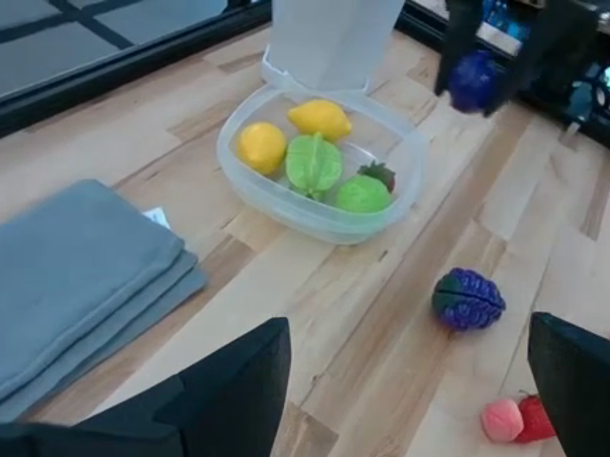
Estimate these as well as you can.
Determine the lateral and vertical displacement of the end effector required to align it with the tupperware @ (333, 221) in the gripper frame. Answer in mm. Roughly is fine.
left 36 millimeters, down 41 millimeters

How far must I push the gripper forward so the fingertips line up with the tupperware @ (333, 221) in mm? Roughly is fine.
249 millimeters

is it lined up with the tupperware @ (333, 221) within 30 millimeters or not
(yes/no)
no

